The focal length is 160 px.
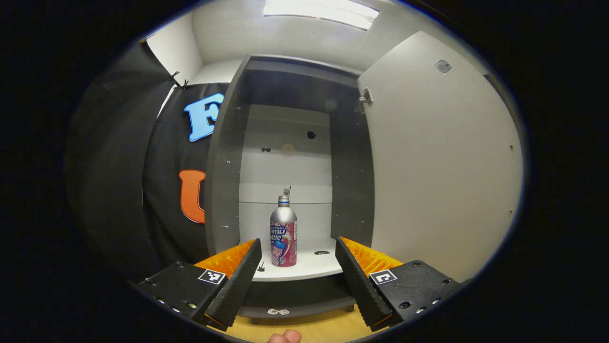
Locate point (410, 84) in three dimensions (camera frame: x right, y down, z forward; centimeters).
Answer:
(22.0, -20.5, 19.9)

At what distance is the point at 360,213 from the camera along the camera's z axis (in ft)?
1.20

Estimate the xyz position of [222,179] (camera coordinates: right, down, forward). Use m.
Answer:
(-0.158, 0.015, 0.272)

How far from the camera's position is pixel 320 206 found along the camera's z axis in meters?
0.53

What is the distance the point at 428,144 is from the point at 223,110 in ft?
1.23

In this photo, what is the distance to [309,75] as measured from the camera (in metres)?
0.34

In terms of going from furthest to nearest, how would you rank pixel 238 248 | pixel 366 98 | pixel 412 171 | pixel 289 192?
1. pixel 289 192
2. pixel 366 98
3. pixel 412 171
4. pixel 238 248

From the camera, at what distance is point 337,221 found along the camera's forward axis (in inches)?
19.15

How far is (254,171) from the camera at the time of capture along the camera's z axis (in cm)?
49.3

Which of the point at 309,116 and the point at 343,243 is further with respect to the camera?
the point at 309,116

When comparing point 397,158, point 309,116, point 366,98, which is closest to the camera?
point 397,158

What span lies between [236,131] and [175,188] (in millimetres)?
515

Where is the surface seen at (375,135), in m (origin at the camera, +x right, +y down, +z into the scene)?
(0.174, -0.103, 0.327)

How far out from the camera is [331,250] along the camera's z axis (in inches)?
15.31

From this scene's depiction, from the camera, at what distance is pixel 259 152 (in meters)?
0.51

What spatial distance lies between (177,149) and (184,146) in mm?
50

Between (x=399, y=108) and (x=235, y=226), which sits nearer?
(x=399, y=108)

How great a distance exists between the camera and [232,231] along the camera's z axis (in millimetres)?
340

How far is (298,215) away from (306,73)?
0.51 metres

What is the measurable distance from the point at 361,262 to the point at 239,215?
1.465ft

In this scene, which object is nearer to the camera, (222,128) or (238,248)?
(238,248)

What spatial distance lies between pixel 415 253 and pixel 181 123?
1127mm

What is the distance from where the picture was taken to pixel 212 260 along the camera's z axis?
0.09m
